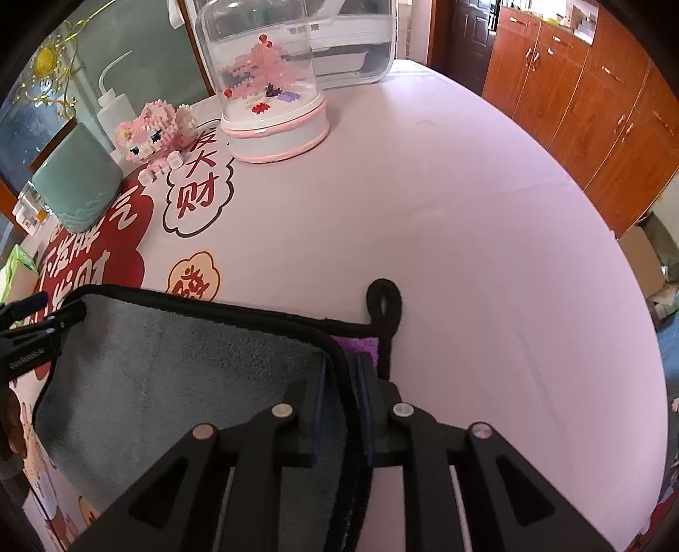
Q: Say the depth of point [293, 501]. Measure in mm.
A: 94 mm
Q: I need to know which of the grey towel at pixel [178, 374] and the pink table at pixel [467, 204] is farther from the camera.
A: the pink table
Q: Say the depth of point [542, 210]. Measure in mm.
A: 174 mm
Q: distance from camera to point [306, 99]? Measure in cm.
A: 18.3 cm
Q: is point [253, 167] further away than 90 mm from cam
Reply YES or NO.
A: YES
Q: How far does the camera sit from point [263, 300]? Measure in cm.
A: 15.4 cm
